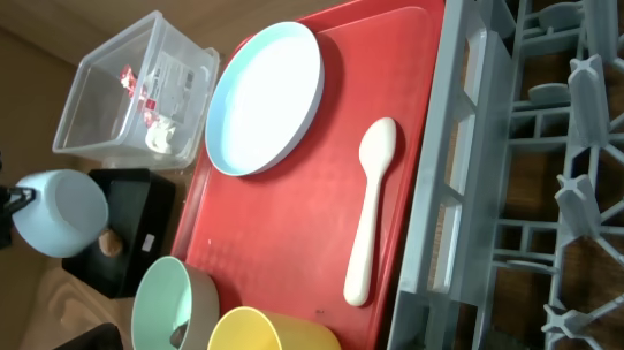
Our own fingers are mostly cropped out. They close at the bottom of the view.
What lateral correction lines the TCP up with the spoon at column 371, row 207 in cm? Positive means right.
+5.6
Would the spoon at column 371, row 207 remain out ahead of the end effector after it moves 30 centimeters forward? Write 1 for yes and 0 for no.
0
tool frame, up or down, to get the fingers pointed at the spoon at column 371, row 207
down
